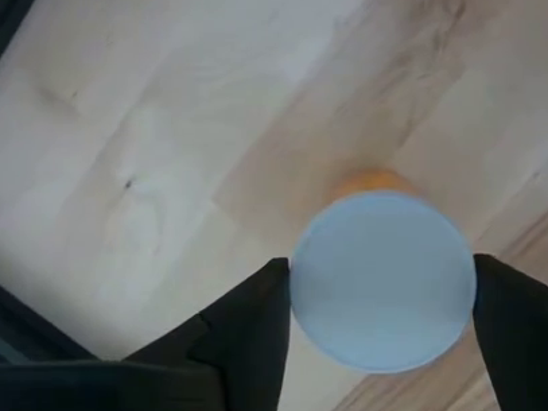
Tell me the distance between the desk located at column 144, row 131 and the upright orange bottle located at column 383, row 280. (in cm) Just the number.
11.5

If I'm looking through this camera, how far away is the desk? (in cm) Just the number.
16.8

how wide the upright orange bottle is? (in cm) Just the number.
4.6

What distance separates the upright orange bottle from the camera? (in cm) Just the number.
10.6

